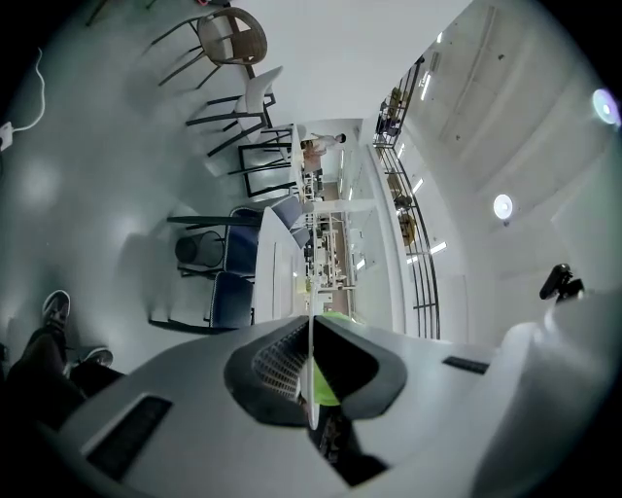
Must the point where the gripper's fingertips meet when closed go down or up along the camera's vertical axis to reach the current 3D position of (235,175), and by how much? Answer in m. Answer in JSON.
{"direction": "up", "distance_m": 0.856}

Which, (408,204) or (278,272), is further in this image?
(408,204)

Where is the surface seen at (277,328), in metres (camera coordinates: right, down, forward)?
(-0.021, 0.052, 0.085)

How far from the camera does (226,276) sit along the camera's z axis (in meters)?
0.751

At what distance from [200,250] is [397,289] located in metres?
3.438

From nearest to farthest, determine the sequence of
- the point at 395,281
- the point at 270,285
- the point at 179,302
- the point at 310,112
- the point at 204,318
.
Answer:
the point at 270,285, the point at 179,302, the point at 204,318, the point at 310,112, the point at 395,281

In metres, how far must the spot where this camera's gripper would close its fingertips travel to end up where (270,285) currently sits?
0.536

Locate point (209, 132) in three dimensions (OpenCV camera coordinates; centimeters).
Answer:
(-94.3, -105.7, 99.7)

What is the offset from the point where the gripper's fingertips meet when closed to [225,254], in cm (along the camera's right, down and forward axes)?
(-48.9, -0.8, 65.3)

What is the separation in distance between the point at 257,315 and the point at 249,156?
1952 millimetres

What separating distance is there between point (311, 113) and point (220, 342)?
3122 millimetres

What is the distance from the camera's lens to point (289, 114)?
2.002 metres

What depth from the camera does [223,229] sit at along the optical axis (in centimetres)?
104.0

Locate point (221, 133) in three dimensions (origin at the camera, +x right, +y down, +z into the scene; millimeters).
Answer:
(-924, -1160, 1149)

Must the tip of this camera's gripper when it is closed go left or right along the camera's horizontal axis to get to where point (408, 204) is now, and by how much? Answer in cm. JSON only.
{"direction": "right", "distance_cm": 265.1}

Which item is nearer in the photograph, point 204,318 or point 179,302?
point 179,302

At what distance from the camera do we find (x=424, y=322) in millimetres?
3127

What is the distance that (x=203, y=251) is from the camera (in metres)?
0.794

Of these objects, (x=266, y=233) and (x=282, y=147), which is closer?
(x=266, y=233)

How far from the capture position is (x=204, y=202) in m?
1.055

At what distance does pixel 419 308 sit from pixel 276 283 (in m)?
4.161

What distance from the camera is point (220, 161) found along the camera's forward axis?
1.203 metres

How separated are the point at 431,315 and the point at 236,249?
15.164 ft

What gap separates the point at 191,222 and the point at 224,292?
441mm

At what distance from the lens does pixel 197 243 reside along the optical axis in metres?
0.770

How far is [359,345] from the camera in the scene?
64 mm

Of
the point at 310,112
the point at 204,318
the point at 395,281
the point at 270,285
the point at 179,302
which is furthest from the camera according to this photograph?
the point at 395,281
